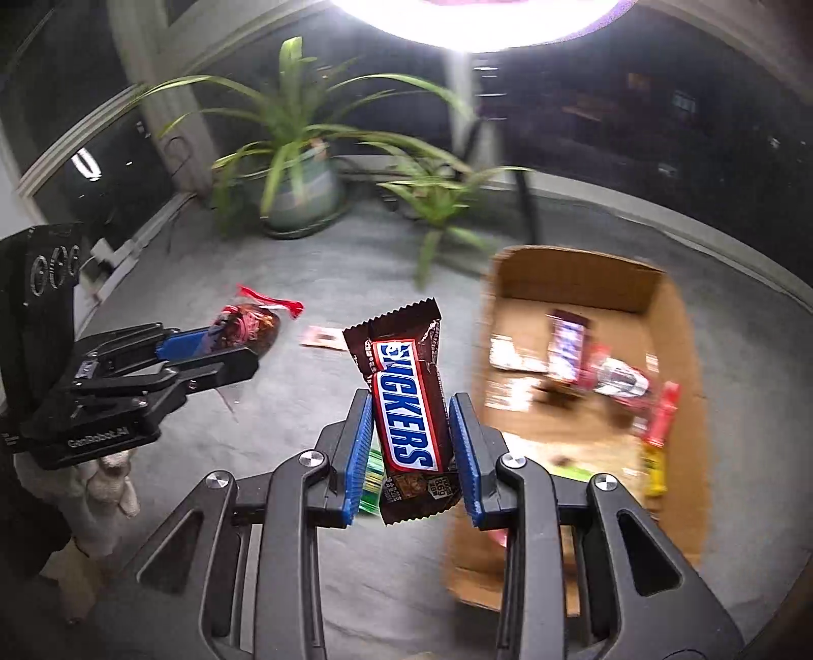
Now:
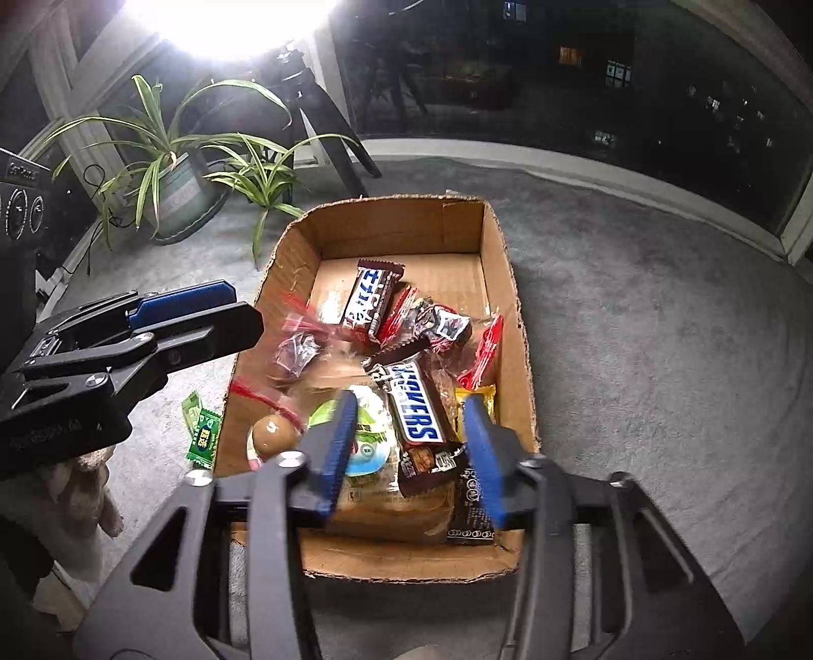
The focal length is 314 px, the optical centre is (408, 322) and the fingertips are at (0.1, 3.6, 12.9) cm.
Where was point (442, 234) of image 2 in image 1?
[622, 294]
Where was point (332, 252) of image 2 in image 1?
[516, 291]
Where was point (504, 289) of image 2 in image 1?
[685, 360]
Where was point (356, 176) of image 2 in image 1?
[535, 213]
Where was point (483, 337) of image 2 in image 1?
[659, 399]
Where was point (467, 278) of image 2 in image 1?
[638, 338]
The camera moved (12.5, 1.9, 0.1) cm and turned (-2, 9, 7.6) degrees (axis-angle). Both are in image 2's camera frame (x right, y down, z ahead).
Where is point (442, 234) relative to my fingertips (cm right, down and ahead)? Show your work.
Same point in image 1: (622, 294)
Lens distortion: too large to triangulate
Depth by eye ≈ 27.3 cm
Right of the camera ≈ 3.1 cm
Down from the camera ≈ -7.9 cm
From the fingertips = (right, down, depth) − fingertips = (3.1, -7.9, 27.3) − (0.1, 3.6, 12.9) = (3.0, -11.5, 14.4) cm
Would closing now pinch that exact spot? no
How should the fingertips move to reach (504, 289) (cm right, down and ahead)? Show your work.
Same point in image 1: (685, 360)
Lens distortion: too large to triangulate
Depth by eye ≈ 20.3 cm
Right of the camera ≈ 6.5 cm
Down from the camera ≈ -2.3 cm
From the fingertips = (right, down, depth) − fingertips = (6.5, -2.3, 20.3) − (0.1, 3.6, 12.9) = (6.4, -5.9, 7.4) cm
Would closing now pinch that exact spot? no
